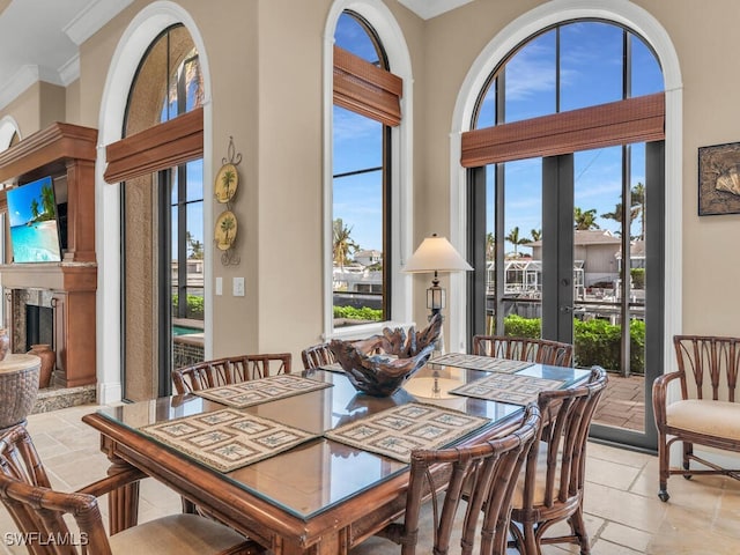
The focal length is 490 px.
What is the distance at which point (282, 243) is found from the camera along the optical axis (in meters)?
3.07

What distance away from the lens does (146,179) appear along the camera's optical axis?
4.49 m

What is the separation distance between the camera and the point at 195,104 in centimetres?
390

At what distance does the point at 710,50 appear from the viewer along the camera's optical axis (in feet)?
9.74

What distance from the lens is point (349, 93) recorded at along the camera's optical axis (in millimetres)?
3674

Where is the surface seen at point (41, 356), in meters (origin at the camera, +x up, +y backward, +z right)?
(-0.74, -4.56, -3.07)

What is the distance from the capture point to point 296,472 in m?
1.17

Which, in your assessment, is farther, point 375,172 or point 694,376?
point 375,172

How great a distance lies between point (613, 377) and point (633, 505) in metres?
1.12

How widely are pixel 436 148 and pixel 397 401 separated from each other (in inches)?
117

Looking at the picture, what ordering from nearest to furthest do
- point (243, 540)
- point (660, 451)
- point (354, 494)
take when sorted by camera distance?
point (354, 494)
point (243, 540)
point (660, 451)

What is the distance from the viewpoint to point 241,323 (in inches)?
120

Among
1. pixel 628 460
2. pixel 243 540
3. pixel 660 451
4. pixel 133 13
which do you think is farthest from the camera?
pixel 133 13

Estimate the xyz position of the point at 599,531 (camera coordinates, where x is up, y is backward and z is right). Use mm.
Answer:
(-1198, -2305, 1084)

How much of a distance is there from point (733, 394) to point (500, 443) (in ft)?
8.76

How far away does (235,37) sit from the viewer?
310cm

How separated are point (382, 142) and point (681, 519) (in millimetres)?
3280

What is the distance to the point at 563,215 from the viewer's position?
3.62 metres

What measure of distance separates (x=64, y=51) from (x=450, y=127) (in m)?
4.42

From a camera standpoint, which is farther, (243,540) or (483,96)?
(483,96)

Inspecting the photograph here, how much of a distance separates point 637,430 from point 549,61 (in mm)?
2748

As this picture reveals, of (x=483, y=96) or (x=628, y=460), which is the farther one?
(x=483, y=96)

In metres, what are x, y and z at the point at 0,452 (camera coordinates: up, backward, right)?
(-0.40, -1.13, -0.85)
